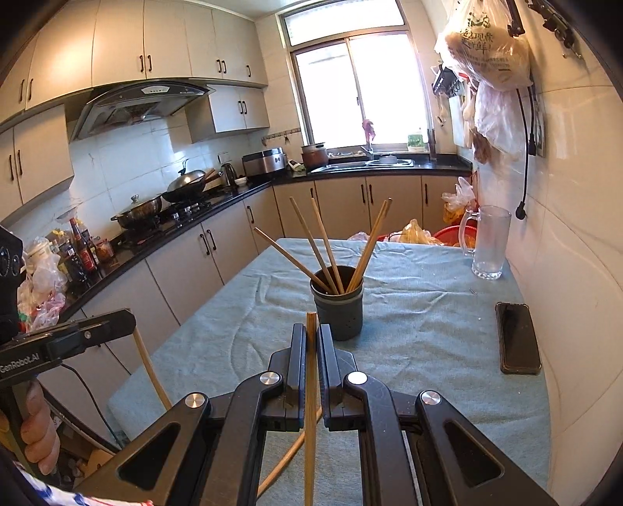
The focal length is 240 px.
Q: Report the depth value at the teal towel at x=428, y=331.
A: It's 0.354 m away.
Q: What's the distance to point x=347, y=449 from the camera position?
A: About 0.221 m.
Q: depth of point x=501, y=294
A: Depth: 0.373 m.
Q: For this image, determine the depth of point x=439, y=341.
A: The depth is 0.331 m.
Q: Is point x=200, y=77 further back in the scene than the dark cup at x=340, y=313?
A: yes
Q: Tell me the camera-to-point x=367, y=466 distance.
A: It's 0.045 m away.
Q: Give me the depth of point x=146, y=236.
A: Maybe 1.063 m.
